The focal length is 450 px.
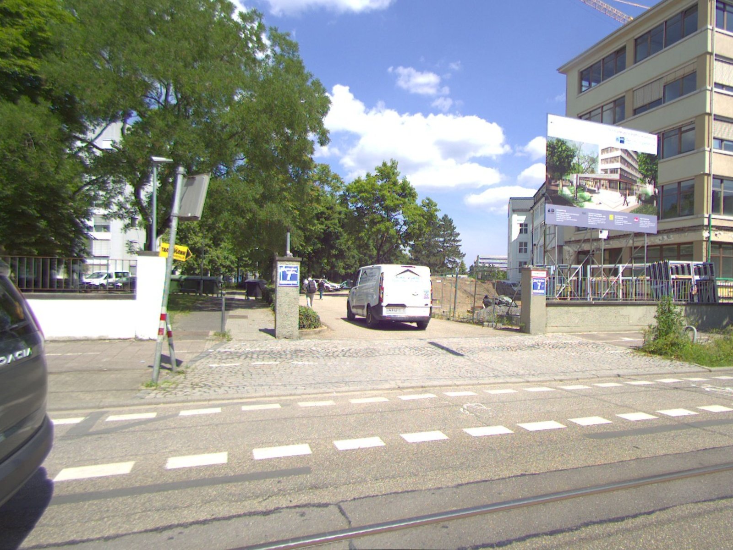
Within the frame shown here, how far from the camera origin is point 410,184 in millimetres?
42547

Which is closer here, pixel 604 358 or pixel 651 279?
pixel 604 358

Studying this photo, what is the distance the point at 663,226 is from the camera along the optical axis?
30658 millimetres

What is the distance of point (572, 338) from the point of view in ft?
38.9

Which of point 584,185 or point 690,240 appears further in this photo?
point 690,240

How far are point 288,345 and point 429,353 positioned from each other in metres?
3.06

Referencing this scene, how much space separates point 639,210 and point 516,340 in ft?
26.8

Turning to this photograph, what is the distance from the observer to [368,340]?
36.2 ft

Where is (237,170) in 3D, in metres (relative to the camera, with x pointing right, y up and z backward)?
(-5.57, 4.38, -20.20)

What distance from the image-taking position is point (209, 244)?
167 feet

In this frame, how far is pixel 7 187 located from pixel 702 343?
68.4ft

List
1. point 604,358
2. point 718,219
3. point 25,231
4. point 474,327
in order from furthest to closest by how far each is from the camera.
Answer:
point 718,219 → point 25,231 → point 474,327 → point 604,358

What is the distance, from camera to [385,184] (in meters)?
40.2

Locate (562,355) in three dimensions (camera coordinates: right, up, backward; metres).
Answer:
(4.36, -1.72, -9.70)

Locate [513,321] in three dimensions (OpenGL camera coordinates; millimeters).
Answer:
(5255, -1576, -15753)

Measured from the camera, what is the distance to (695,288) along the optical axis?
18.2m

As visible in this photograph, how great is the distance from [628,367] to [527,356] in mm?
1961

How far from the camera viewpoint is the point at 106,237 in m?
60.0

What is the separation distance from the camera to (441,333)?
40.7 feet

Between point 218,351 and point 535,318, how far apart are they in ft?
30.2

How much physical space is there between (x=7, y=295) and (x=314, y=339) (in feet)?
29.4

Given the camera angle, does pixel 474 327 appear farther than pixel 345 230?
No

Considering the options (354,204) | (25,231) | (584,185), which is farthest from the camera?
(354,204)
